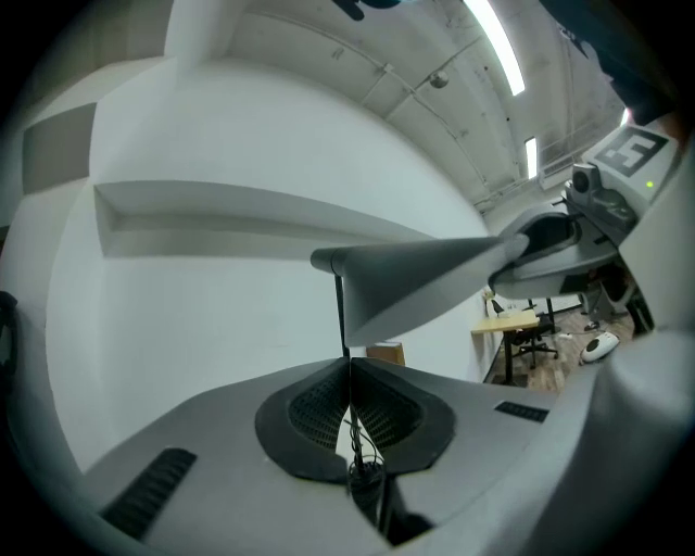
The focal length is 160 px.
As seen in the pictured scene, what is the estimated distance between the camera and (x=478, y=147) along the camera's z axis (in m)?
1.824

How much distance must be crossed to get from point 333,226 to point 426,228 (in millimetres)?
581

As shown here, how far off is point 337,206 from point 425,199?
0.879 meters

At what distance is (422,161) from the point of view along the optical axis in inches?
61.78

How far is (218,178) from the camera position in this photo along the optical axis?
331 millimetres

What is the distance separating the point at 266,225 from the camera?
0.540 metres

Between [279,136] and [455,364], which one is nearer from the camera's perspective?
[279,136]

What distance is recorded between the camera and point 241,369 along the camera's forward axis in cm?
37.0

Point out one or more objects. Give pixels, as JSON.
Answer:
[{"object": "stem", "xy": [341, 316]}]

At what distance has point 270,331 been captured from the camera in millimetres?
451

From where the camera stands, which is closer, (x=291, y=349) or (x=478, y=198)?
(x=291, y=349)

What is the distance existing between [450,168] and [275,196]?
2982mm

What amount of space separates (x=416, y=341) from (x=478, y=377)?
1.288m

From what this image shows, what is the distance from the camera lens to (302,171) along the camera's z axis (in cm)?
50.0

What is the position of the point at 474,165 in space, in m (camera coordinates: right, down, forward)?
(2.090, -1.875, 2.025)

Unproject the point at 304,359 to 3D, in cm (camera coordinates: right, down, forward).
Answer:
(-14.1, 26.2, 47.7)

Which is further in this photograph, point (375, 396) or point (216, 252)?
point (216, 252)

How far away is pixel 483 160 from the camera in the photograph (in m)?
2.054
